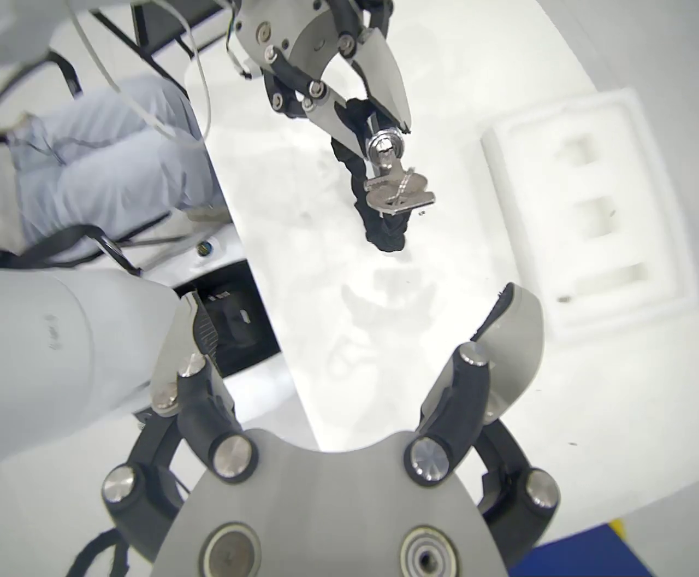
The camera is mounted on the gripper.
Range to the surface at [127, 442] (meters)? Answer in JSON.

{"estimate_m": 1.337}

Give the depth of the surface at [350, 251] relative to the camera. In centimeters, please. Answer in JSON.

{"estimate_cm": 41.6}

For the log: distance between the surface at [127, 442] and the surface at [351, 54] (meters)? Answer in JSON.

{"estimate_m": 1.990}

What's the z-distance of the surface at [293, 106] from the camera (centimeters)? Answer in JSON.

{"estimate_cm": 16.2}

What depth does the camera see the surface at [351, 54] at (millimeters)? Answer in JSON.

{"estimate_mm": 133}

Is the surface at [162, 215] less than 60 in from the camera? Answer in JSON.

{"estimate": true}

